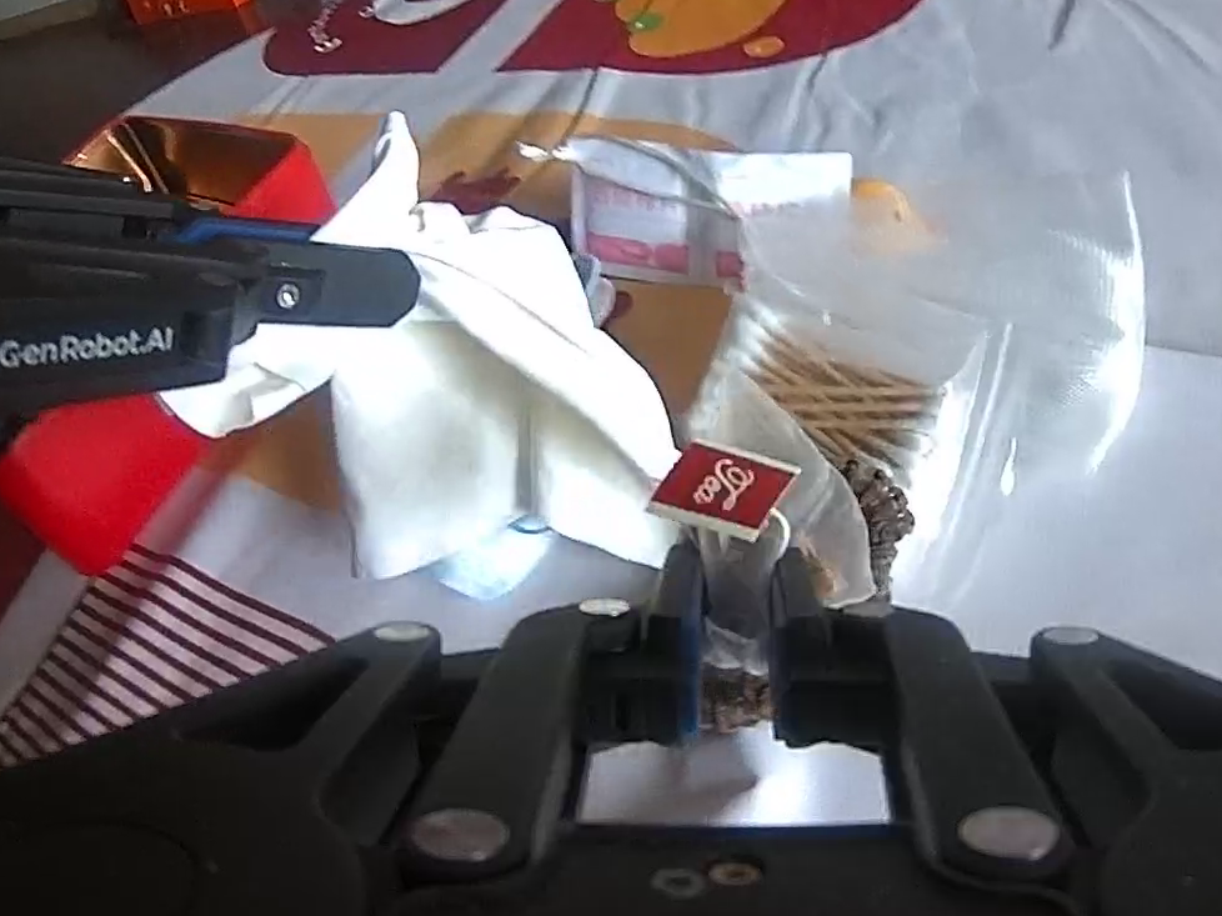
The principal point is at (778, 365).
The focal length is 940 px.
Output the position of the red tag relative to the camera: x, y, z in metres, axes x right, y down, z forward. [-0.003, 0.021, 0.140]
